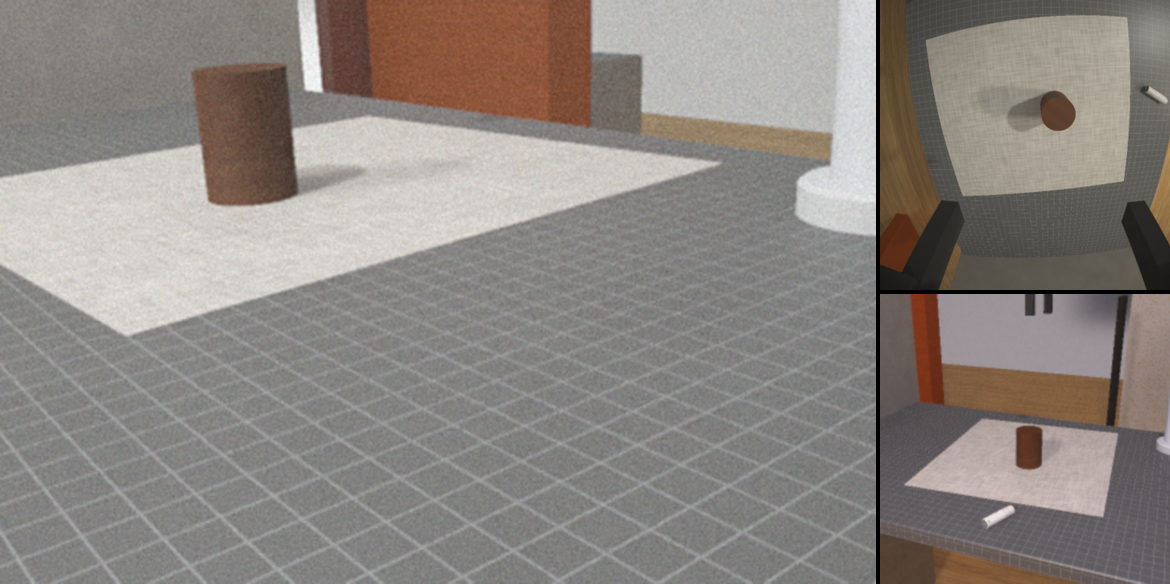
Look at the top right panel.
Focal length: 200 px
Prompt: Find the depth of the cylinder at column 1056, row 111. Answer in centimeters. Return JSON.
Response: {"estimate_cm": 34.3}

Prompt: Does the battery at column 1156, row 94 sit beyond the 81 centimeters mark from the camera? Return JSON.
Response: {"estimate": false}

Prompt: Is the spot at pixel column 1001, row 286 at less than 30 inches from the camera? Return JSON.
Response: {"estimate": true}

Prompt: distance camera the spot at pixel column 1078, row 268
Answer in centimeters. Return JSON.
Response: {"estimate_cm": 57.3}

